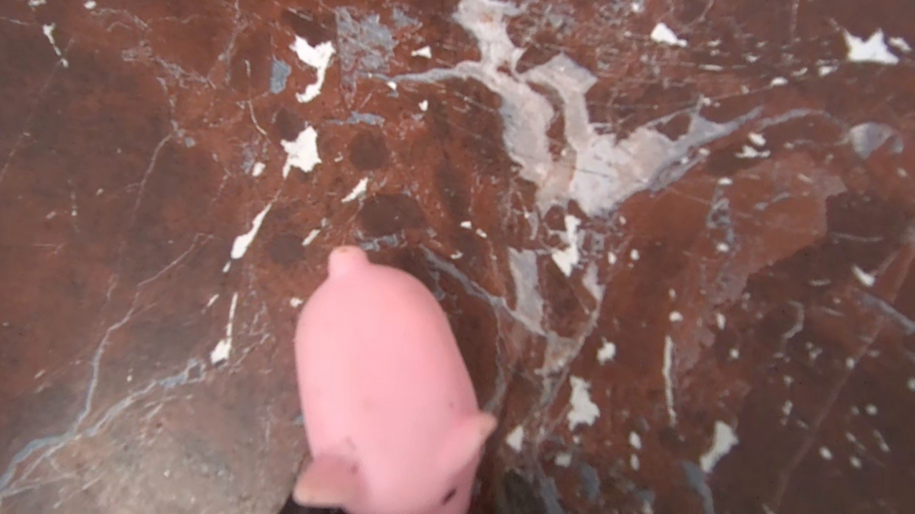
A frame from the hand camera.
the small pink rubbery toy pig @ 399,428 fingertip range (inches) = 1
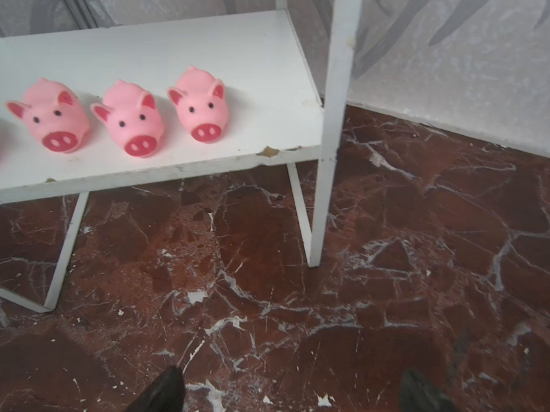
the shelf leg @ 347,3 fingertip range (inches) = 5
